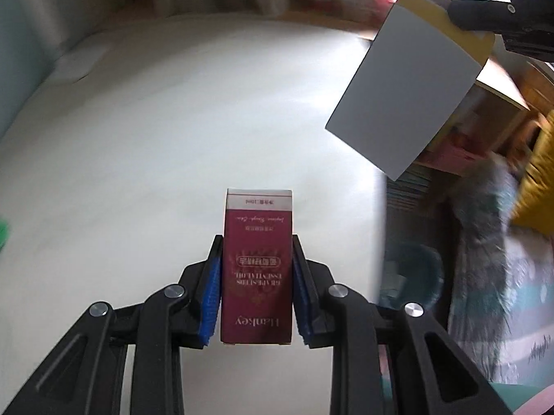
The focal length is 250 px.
the red box width (real) ... 2.8 cm.
estimated depth of the red box ... 9.9 cm.
